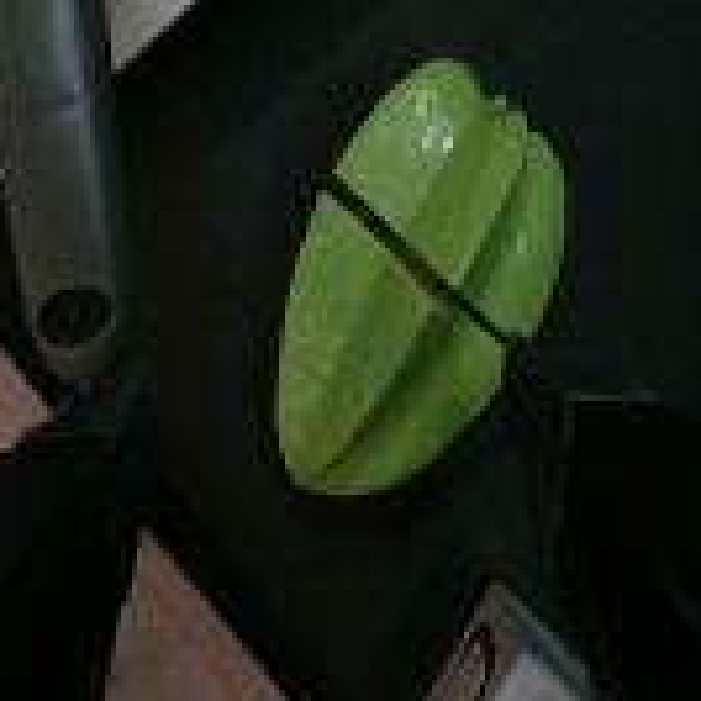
Along the camera's viewing axis, the spot at (55, 334) is 13.2cm out.
The green fruit near (424, 266) lies at roughly 16.1cm from the camera.
In this photo, of the spot at (445, 371) and the spot at (698, 118), the more distant one is the spot at (698, 118).
The image puts the spot at (229, 492) at a depth of 20.3cm.
